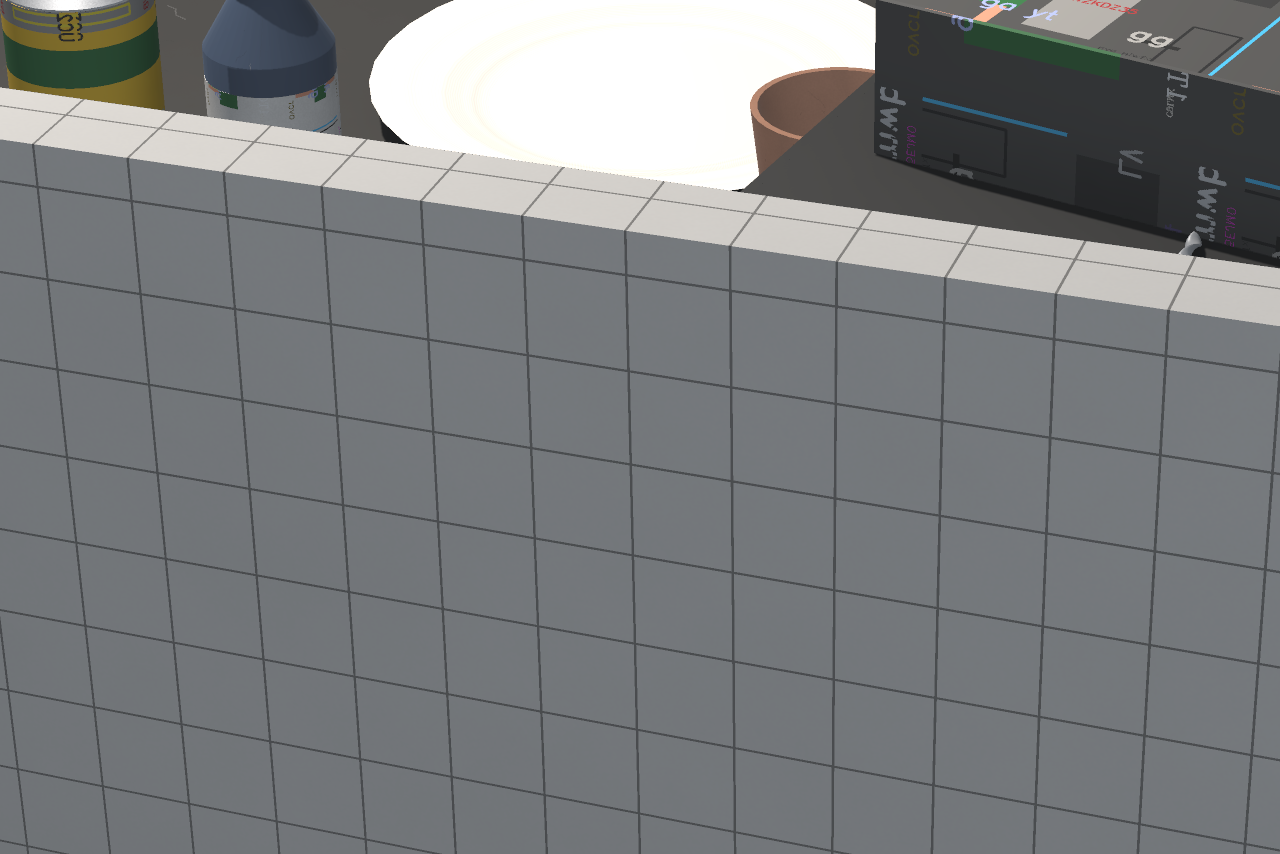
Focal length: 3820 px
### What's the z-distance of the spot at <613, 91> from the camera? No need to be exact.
Roughly 1.8 metres

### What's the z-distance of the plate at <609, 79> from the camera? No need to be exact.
Roughly 1.8 metres

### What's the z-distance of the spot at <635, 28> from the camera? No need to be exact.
Roughly 1.9 metres

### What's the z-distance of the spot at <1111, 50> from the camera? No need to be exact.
Roughly 1.3 metres

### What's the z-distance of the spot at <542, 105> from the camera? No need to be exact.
Roughly 1.8 metres

